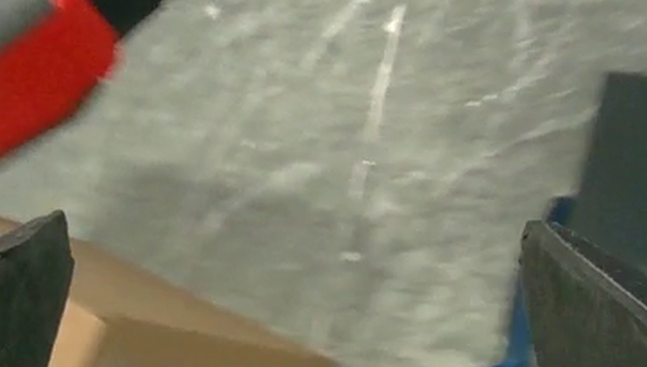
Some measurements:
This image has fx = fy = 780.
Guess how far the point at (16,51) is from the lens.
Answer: 198 millimetres
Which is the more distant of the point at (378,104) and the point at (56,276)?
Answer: the point at (378,104)
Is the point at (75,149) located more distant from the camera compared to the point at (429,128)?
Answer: yep
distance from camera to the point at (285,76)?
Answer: 569 millimetres
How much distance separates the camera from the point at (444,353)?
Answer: 441 millimetres
